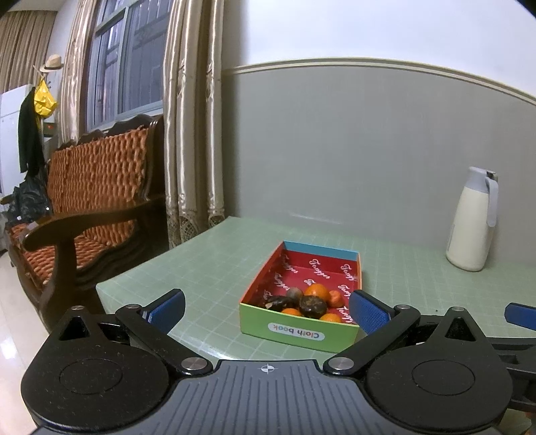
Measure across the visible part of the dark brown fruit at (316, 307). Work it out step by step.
True size ≈ 4.1 cm
Endpoints: (299, 304), (327, 309)
Apparent size = √((327 − 299)² + (309 − 304)²) = 28 px
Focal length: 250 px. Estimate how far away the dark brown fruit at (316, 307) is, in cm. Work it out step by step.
Depth = focal length × true size ÷ apparent size = 250 × 4.1 ÷ 28 = 36.6 cm
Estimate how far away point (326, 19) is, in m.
0.584
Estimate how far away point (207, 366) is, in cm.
6.0
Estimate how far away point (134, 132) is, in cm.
89.0
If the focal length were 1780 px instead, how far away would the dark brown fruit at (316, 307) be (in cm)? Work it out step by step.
Depth = focal length × true size ÷ apparent size = 1780 × 4.1 ÷ 28 = 260.6 cm
